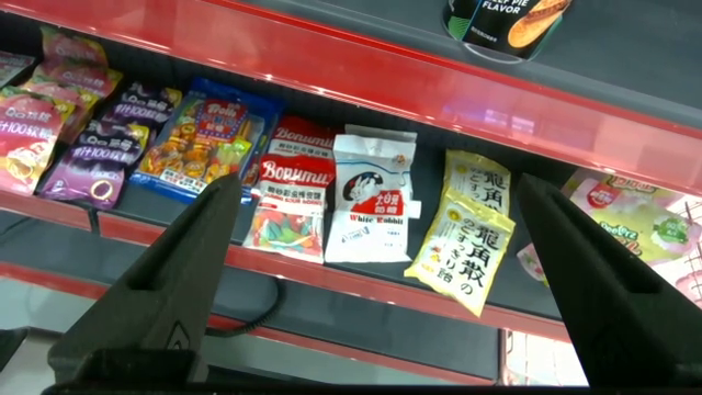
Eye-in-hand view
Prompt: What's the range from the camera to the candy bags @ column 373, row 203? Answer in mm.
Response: 598 millimetres.

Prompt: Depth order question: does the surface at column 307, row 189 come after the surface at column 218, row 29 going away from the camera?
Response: Yes.

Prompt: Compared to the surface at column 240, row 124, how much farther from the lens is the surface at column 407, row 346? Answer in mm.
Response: 281 millimetres.

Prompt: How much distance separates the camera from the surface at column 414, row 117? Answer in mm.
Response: 296 millimetres.

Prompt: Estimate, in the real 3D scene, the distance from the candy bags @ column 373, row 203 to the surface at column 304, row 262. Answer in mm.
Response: 148 millimetres.

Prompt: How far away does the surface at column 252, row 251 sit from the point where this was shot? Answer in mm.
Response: 572 millimetres.

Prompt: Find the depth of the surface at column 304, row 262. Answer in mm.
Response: 575 millimetres.

